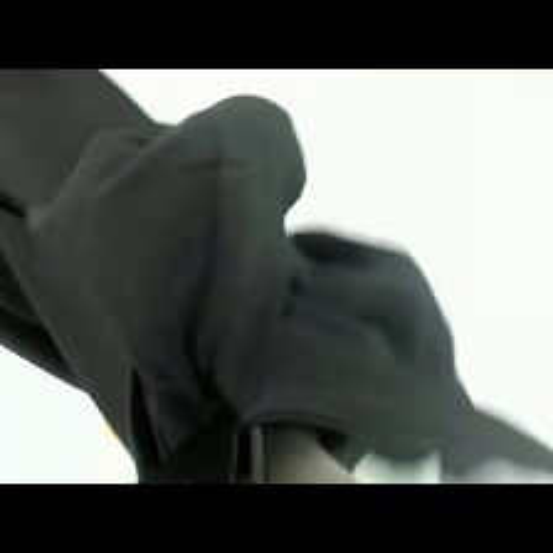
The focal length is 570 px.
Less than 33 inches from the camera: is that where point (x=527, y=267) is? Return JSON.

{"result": true}

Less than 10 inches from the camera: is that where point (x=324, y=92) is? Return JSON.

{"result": false}

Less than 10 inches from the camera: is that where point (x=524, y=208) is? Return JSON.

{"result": false}

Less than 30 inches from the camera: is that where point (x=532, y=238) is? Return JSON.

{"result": true}

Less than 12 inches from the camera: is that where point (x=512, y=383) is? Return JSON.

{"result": false}

